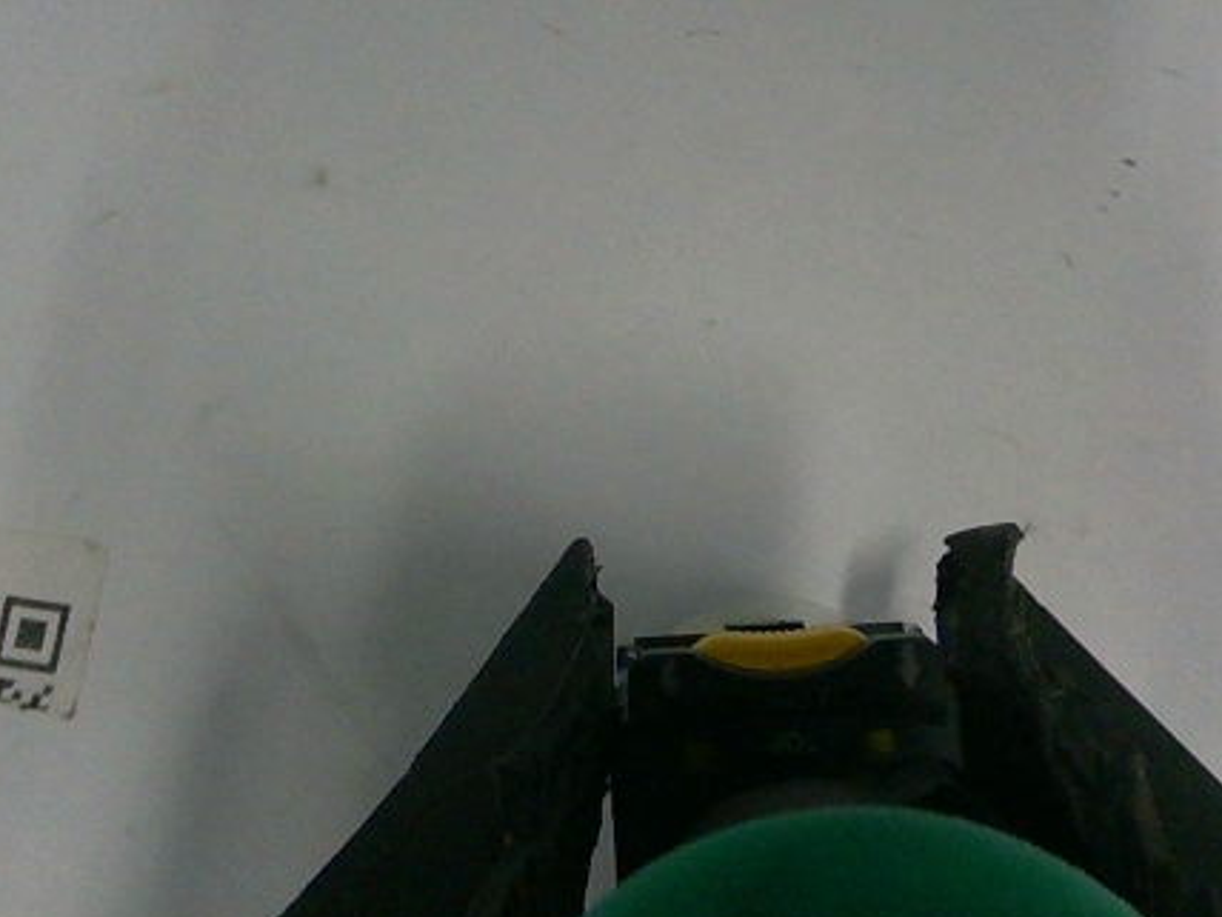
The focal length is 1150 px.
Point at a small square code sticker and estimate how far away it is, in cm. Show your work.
Pixel: (27, 581)
Edge pixels: (7, 704), (36, 532)
Apparent size = √((36 - 7)² + (704 - 532)²) = 174 px
Actual size ≈ 1.8 cm
Depth = focal length × actual size / apparent size = 1150 × 1.8 / 174 = 11.9 cm
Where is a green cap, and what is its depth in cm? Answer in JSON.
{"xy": [817, 892], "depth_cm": 6.2}
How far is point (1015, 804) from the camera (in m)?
0.081
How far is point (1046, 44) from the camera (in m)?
0.136
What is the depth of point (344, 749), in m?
0.122
